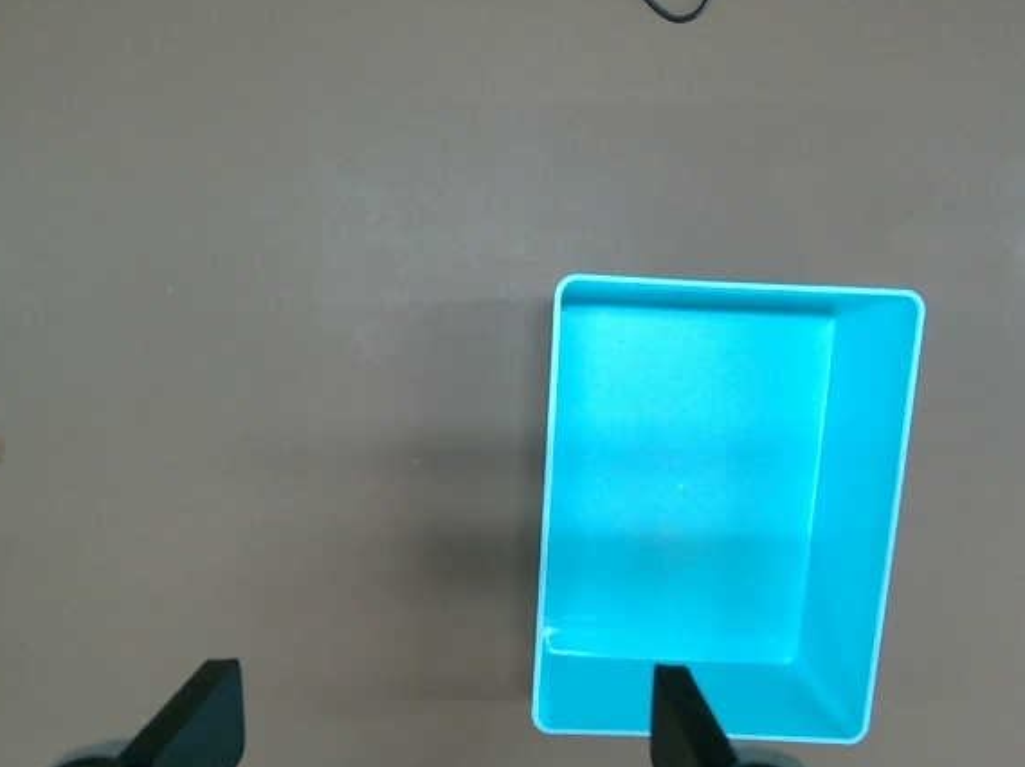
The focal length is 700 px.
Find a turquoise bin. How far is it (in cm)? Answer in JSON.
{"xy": [730, 418], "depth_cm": 55.5}
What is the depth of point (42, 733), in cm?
59.9
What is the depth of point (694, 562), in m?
0.572
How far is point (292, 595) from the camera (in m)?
0.579
